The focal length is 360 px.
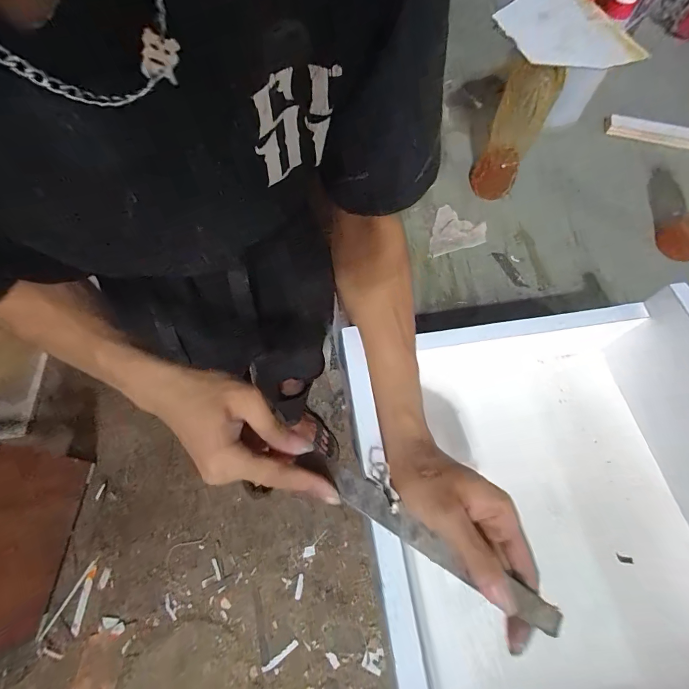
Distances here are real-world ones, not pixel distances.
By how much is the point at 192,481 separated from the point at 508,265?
111.8 cm

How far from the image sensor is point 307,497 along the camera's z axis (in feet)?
3.790

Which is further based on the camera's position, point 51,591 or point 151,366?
point 51,591

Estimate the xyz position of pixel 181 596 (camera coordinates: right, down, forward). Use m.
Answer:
(-0.468, 0.724, 1.030)

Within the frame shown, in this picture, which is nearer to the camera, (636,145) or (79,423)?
(636,145)

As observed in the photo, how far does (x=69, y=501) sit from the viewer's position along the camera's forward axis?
1199 millimetres

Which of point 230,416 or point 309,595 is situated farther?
point 309,595

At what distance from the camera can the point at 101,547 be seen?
3.545 feet

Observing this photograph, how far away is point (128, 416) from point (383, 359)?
1.305 m

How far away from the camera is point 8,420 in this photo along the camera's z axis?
1195 millimetres

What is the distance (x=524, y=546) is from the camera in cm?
24.2

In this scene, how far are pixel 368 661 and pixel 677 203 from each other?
1.226 m

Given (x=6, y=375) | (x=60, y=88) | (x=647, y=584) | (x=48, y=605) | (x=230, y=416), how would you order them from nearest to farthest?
(x=60, y=88)
(x=230, y=416)
(x=647, y=584)
(x=48, y=605)
(x=6, y=375)

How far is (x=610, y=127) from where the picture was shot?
0.647m

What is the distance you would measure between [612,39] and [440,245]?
0.884 ft

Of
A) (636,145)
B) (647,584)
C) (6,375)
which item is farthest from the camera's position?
(6,375)

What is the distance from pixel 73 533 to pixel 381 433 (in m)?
1.281

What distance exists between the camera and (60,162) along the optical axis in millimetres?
239

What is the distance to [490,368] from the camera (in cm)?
47.5

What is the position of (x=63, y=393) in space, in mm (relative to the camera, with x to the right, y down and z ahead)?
(-1033, 181, 1316)

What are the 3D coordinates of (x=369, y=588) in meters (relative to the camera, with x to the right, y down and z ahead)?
(0.070, 0.699, 1.026)

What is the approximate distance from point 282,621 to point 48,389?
44.47 inches

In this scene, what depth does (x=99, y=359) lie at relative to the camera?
0.277m
